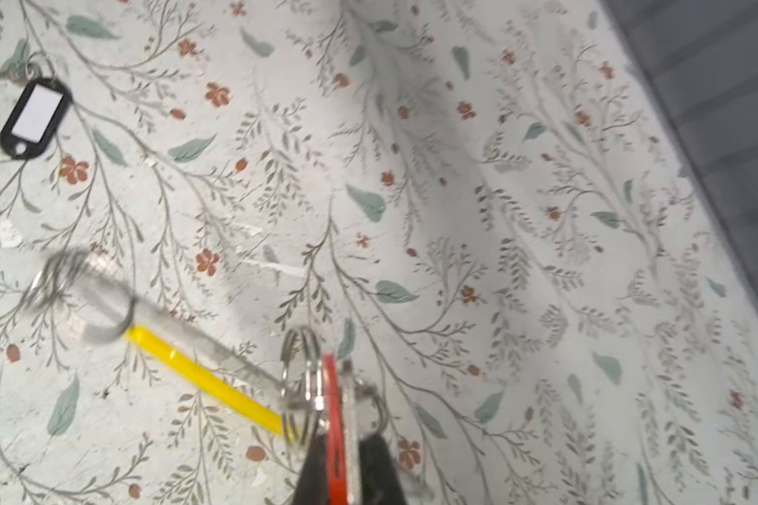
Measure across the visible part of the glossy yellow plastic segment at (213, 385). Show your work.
Actual span ≈ 9.8 cm
Edge pixels: (129, 330), (282, 430)
Span in the image = √((282 - 129)² + (430 - 330)²) = 183 px
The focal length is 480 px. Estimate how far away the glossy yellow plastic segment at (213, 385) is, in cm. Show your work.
Depth = focal length · actual span / span in the image = 480 · 9.8 / 183 = 25.7 cm
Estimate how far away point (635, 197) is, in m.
0.444
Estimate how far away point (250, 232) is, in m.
0.298
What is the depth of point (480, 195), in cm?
37.6
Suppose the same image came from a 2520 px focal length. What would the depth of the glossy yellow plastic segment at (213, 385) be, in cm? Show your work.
Depth = focal length · actual span / span in the image = 2520 · 9.8 / 183 = 135.0 cm
